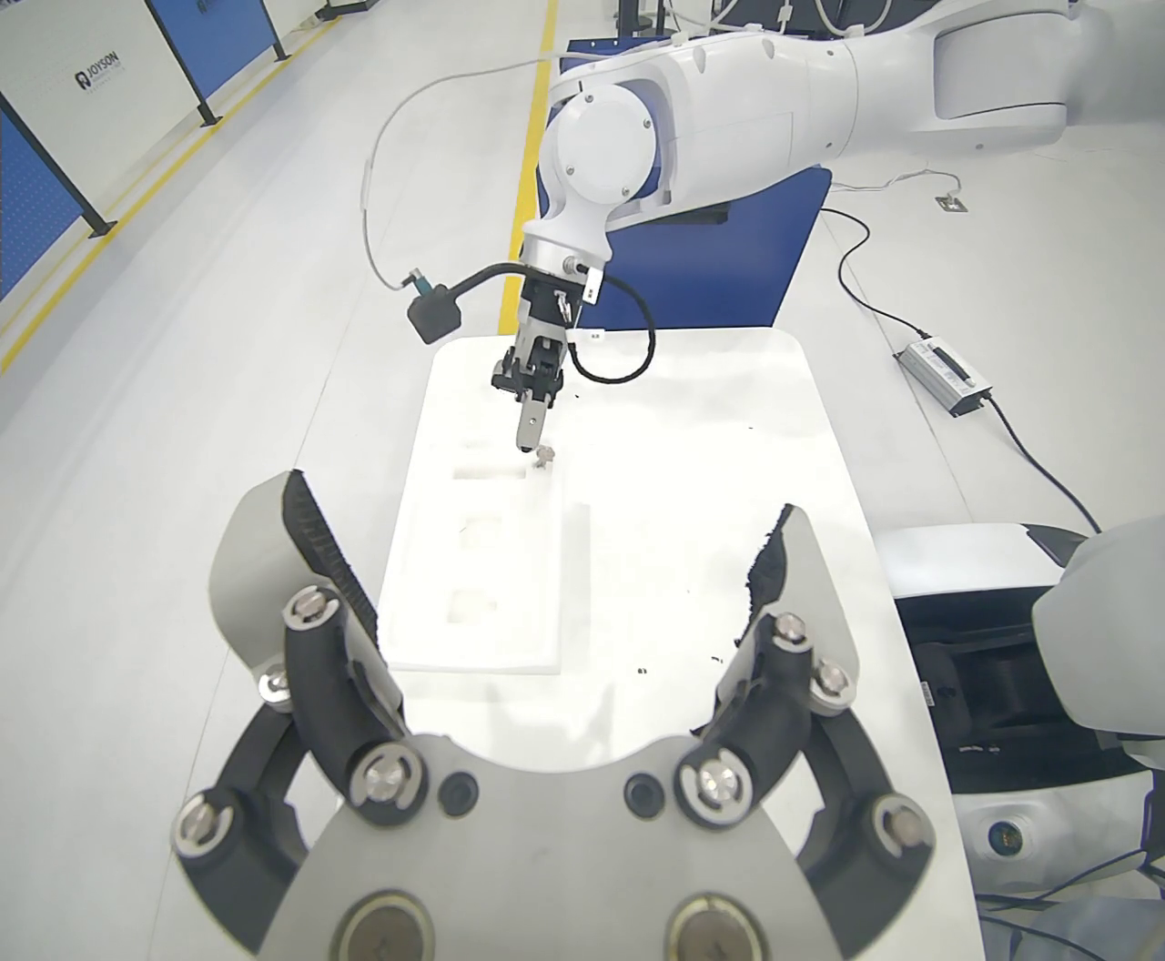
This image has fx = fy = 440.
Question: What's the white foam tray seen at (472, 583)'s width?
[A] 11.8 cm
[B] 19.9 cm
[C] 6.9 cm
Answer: B

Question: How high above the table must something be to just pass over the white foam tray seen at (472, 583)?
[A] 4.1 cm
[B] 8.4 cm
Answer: A

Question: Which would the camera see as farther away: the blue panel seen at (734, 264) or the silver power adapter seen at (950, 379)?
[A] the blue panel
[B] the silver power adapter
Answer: B

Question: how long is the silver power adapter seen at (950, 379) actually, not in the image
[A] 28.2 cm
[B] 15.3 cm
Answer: A

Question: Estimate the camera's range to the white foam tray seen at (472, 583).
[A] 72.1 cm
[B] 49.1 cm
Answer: B

